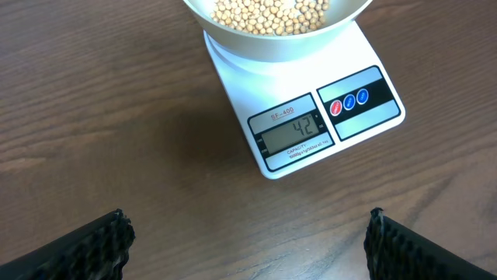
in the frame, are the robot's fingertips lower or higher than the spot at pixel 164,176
lower

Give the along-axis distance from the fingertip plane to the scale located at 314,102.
about 16.1 cm

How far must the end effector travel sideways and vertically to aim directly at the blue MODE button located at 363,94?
right by 10.9 cm / up by 0.6 cm

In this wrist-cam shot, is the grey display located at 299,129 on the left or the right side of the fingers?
right

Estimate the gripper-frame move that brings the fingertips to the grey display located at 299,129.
right by 4.6 cm / down by 2.2 cm / forward by 14.6 cm

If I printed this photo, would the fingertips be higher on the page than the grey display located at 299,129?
no

